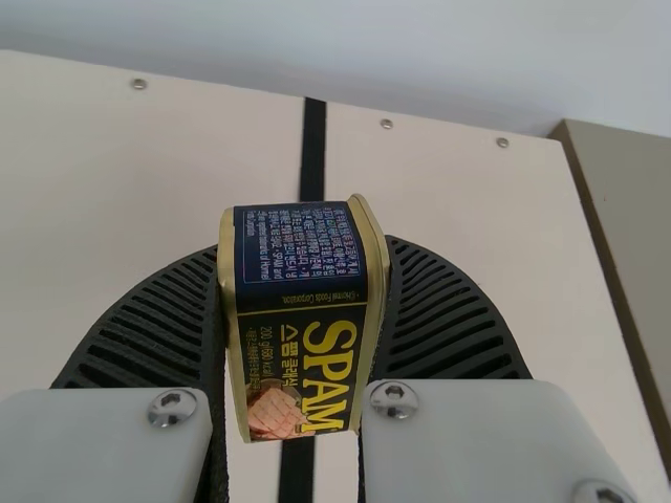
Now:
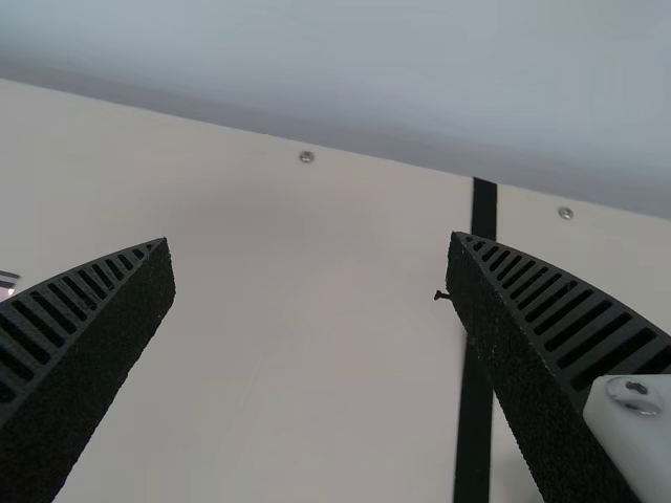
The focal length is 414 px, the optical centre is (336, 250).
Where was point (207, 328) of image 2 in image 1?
[37, 248]
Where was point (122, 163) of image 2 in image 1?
out of view
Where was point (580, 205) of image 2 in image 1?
[400, 117]
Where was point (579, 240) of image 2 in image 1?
[398, 147]
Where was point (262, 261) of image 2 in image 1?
[95, 183]
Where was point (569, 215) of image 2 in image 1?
[389, 125]
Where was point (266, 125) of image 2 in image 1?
[99, 60]
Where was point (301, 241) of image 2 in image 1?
[135, 162]
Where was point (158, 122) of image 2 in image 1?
out of view
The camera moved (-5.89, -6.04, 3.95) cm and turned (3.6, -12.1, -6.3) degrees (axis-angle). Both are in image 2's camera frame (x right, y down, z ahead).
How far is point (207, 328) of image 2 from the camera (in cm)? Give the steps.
Match in image 1: (37, 248)
Lens distortion: small
Without the rotation = (37, 248) rotated by (-3.6, 12.1, 6.3) degrees = (154, 248)
Parallax in y = 248 - 328 = -80 px
Pixels from centre = 248 - 250 = -2 px
Depth = (focal length * move down - pixels from centre * move ahead) / parallax = (414 * (-6.04) - (-2) * 3.95) / (-80) = (-2500.56 - (-7.9)) / (-80) = -2492.66 / (-80) = 31.2 cm
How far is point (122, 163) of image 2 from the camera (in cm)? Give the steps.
Match in image 1: out of view, so can't triangulate
Depth by eye ~ 37.9 cm
